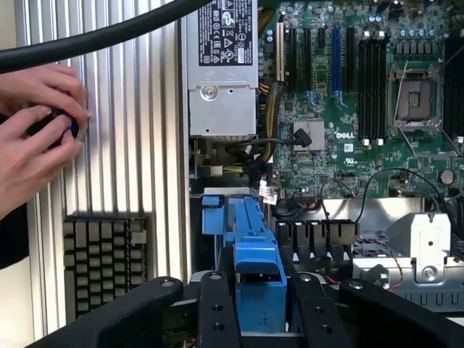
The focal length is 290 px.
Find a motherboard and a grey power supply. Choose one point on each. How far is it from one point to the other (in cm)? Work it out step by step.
Motherboard: at (371, 70), depth ≈ 40.9 cm
Grey power supply: at (222, 28), depth ≈ 26.3 cm
Difference across the image ≈ 21.1 cm
Depth difference = 40.9 − 26.3 = 14.6 cm
Total distance = √(difference across the image² + depth difference²) = √(21.1² + 14.6²) = 25.7 cm
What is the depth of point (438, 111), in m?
0.41
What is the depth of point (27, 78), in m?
0.37
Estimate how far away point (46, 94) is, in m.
0.37
